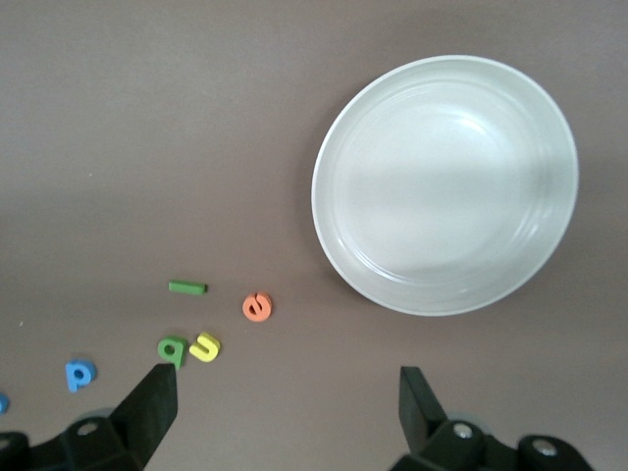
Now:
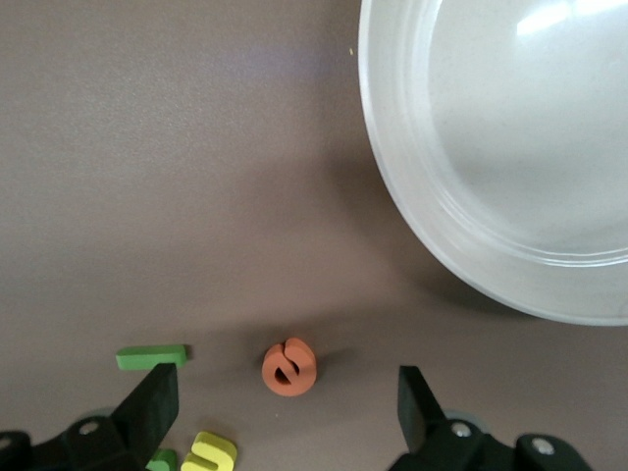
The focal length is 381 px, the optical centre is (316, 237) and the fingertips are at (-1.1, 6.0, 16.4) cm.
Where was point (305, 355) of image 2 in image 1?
[266, 301]
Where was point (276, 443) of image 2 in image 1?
[242, 345]
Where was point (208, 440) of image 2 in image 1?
[207, 336]
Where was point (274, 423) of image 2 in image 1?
[244, 334]
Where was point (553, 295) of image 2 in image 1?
[387, 295]
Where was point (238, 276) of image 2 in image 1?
[240, 254]
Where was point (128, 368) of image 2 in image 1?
[174, 290]
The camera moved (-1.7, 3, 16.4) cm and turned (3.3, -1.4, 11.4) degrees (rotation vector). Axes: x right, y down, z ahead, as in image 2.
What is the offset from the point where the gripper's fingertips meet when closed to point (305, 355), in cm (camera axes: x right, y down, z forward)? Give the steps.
Same point in image 1: (266, 301)
Lens distortion: small
Without the rotation = (266, 301) rotated by (-3.3, 1.4, -11.4) degrees = (291, 331)
Disparity in y = 331 - 355 = -24 px
Pixels from centre = 331 - 237 = 94 px
Depth = (focal length * move down - pixels from centre * move ahead) / disparity = (381 * 3 - 94 * 16.4) / (-24) = (1143 - 1541.6) / (-24) = -398.6 / (-24) = 16.6 cm
Right of the camera = (x - centre x) * depth / focal length = (305 - 316) * 16.6 / 381 = -0.5 cm
Down from the camera = (y - centre y) * depth / focal length = (355 - 237) * 16.6 / 381 = 5.1 cm
From the fingertips = (right, down, depth) - fingertips = (-0.5, 5.1, 16.6) - (-1.1, 6.0, 16.4) = (0.6, -0.9, 0.2) cm
If I closed now, would that point be between the fingertips? yes
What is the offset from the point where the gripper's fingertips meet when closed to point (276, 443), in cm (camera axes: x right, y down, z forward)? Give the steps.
Same point in image 1: (242, 345)
Lens distortion: small
Without the rotation = (242, 345) rotated by (-3.3, 1.4, -11.4) degrees = (276, 380)
Disparity in y = 380 - 443 = -63 px
Pixels from centre = 380 - 237 = 143 px
Depth = (focal length * move down - pixels from centre * move ahead) / disparity = (381 * 3 - 143 * 16.4) / (-63) = (1143 - 2345.2) / (-63) = -1202.2 / (-63) = 19.1 cm
Right of the camera = (x - centre x) * depth / focal length = (276 - 316) * 19.1 / 381 = -2.0 cm
Down from the camera = (y - centre y) * depth / focal length = (443 - 237) * 19.1 / 381 = 10.3 cm
From the fingertips = (right, down, depth) - fingertips = (-2.0, 10.3, 19.1) - (-1.1, 6.0, 16.4) = (-0.9, 4.3, 2.7) cm
If I closed now, would that point be between the fingertips? no
